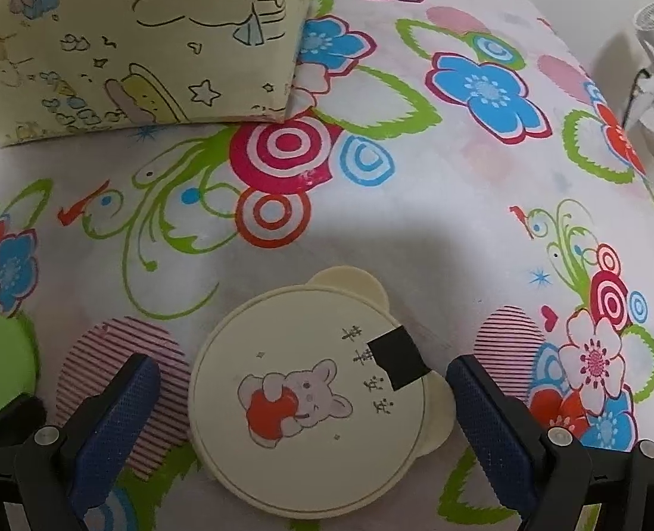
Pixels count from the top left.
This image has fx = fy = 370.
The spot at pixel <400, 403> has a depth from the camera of 10.4 centimeters.
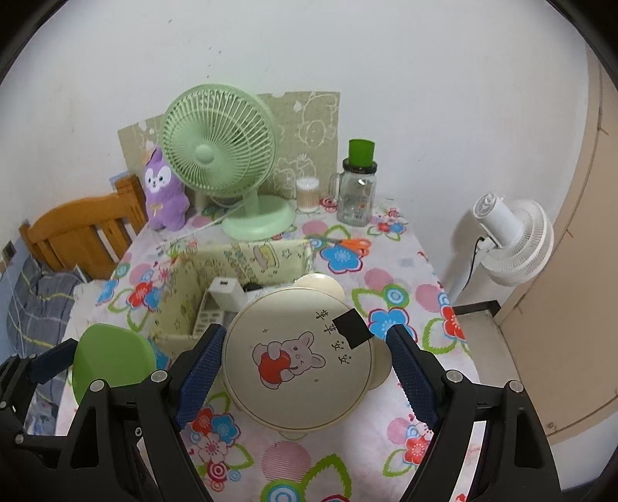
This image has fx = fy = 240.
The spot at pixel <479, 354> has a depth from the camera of 97.3 centimeters.
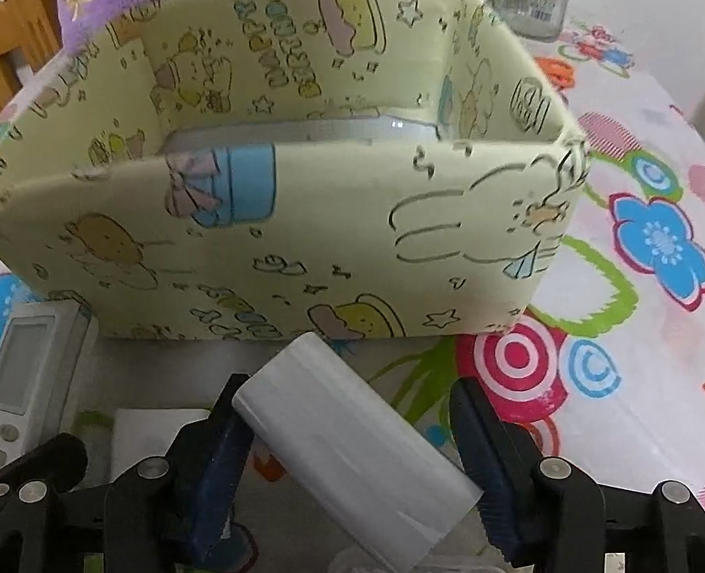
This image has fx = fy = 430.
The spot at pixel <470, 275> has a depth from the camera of 13.0 centimeters.
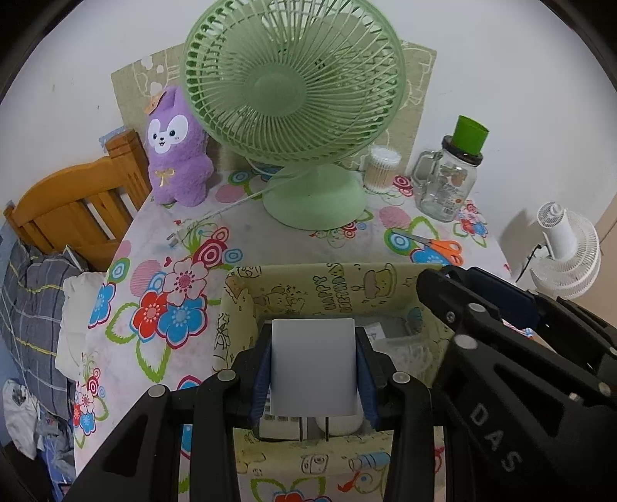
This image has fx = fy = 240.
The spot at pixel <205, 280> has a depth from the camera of 29.5 centimeters.
